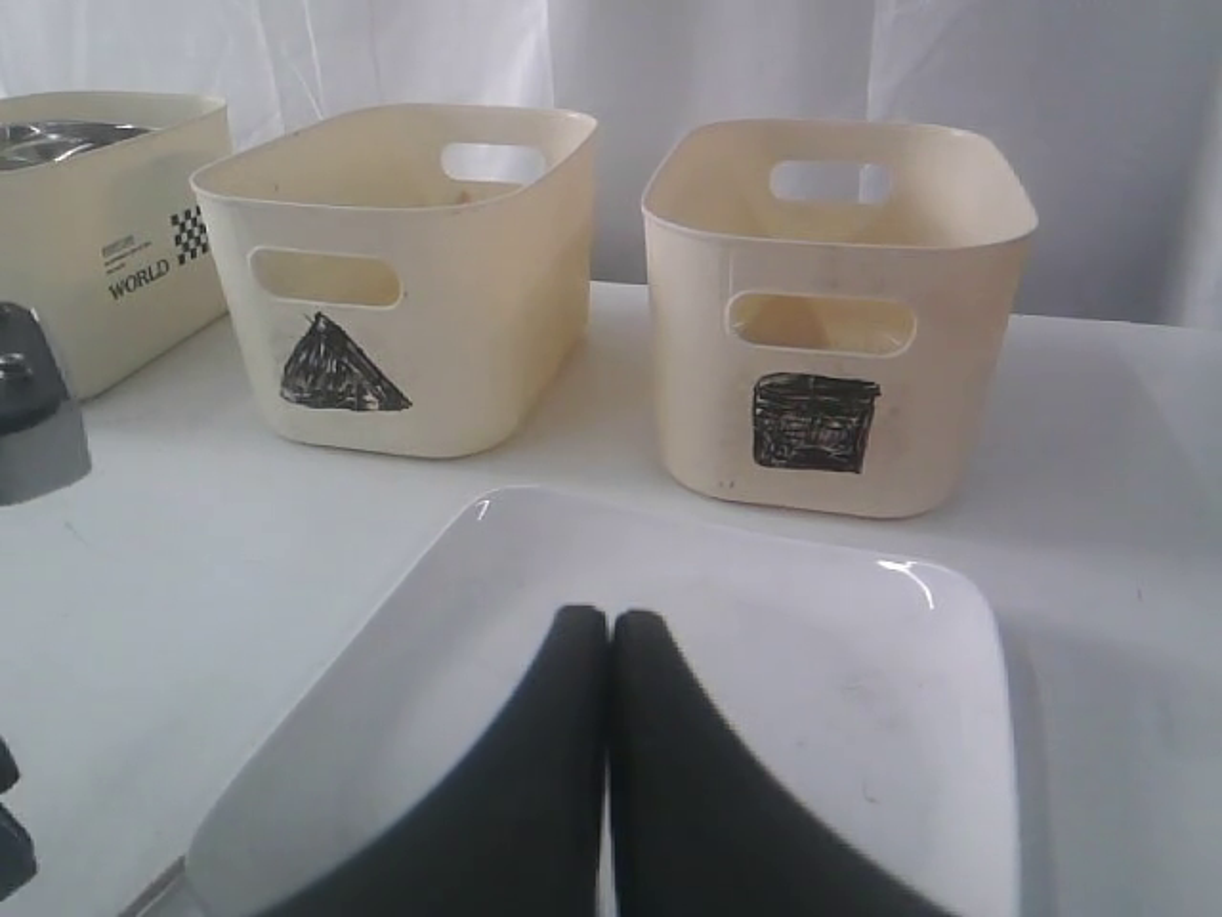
In reality, the square bin at x=829, y=333 is 151 millimeters wide.
From where the picture was taken, the white plate at x=854, y=667 is about 364 millimeters away.
